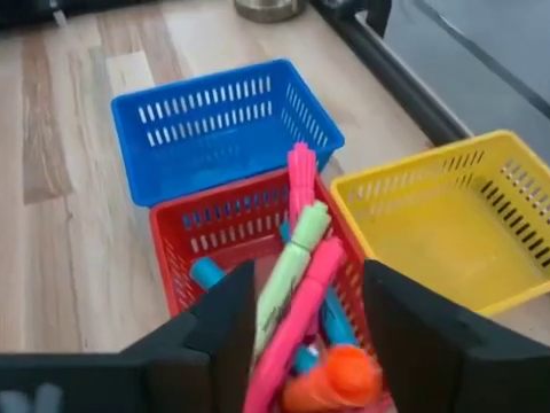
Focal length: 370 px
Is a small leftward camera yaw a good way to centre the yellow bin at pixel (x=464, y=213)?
No
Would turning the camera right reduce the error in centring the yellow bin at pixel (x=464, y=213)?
Yes
